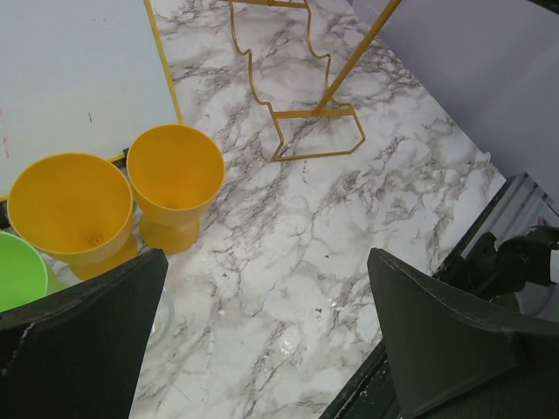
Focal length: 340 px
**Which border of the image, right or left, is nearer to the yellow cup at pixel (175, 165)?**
left

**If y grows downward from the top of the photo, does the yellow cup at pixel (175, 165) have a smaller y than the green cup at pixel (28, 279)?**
yes

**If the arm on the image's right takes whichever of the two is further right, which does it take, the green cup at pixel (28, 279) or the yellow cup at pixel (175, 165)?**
the yellow cup

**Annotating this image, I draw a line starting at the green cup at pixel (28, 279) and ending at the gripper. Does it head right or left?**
right

